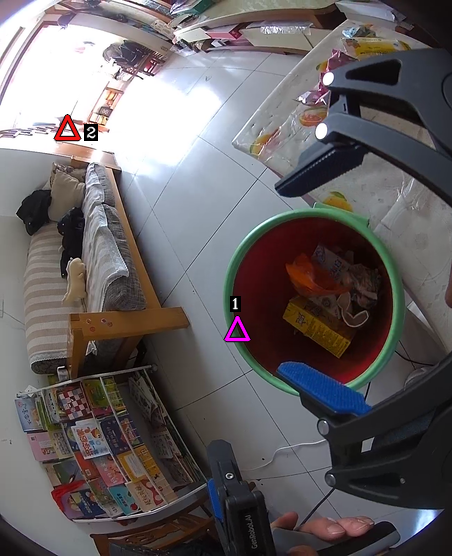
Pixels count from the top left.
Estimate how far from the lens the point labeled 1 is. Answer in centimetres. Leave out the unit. 31.4
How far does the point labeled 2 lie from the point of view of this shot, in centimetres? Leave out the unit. 213.2
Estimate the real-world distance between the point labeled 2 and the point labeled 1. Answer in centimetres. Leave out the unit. 396.9
